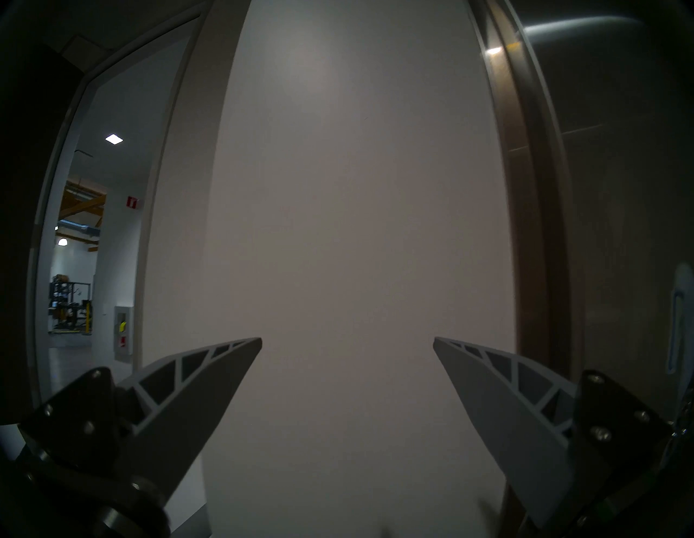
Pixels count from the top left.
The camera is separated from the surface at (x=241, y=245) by 24.9 centimeters.
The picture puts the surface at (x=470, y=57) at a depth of 22.1 centimeters.
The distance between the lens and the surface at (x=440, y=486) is 18.4 centimeters.
